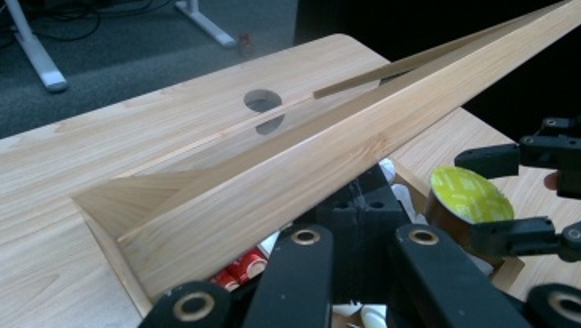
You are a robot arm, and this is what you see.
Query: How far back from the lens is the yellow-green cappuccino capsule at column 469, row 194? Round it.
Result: 20 cm from the camera.
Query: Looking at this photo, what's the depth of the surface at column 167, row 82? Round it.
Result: Estimated at 154 cm.
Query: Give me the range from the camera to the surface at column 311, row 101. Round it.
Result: Maybe 34 cm.
